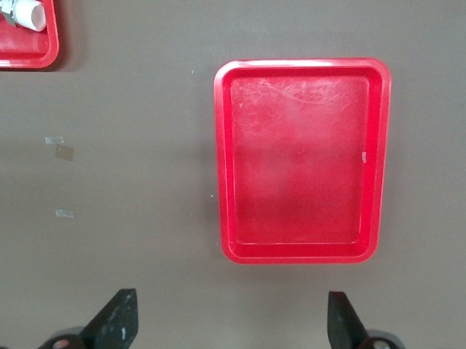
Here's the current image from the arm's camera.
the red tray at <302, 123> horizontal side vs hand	right
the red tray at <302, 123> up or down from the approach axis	up
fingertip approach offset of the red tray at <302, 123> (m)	0.375
